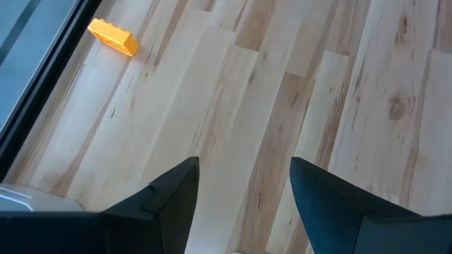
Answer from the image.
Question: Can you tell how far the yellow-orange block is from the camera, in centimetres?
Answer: 31.8

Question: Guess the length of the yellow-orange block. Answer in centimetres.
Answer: 7.2

